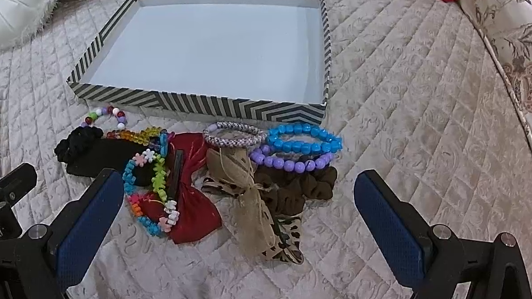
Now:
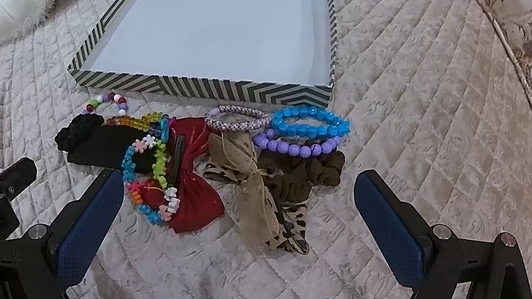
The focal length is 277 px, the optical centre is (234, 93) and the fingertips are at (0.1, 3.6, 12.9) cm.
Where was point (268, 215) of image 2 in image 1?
[264, 227]
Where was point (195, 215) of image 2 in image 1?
[194, 227]
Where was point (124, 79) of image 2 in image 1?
[123, 94]
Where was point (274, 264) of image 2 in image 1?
[270, 273]
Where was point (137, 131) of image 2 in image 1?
[137, 145]
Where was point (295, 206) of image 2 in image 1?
[289, 219]
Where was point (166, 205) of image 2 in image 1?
[166, 217]
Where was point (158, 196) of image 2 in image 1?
[158, 209]
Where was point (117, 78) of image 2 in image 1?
[116, 92]
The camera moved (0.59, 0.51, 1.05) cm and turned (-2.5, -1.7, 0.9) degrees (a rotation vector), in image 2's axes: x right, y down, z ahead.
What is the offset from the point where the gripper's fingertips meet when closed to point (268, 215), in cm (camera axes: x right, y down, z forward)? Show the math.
In image 1: (264, 227)
Lens distortion: too large to triangulate
Estimated depth ≈ 18.0 cm
Right of the camera ≈ 2.3 cm
Down from the camera ≈ 8.5 cm
From the fingertips = (right, down, depth) − fingertips = (2.3, 8.5, 18.0) − (0.1, 3.6, 12.9) = (2.2, 4.9, 5.1) cm
Is that point where the fingertips would close? no
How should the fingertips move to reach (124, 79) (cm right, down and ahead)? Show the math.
In image 1: (123, 94)
Lens distortion: small
With the camera's turn undone = (123, 94) rotated by (2.5, 1.7, -0.9) degrees = (132, 84)
Shift in x = 132 − 124 = 8 px, too small to triangulate
Estimated depth ≈ 30.5 cm
Right of the camera ≈ -12.9 cm
Down from the camera ≈ -1.7 cm
From the fingertips = (right, down, depth) − fingertips = (-12.9, -1.7, 30.5) − (0.1, 3.6, 12.9) = (-13.0, -5.3, 17.6) cm
Is that point where the fingertips would close? no
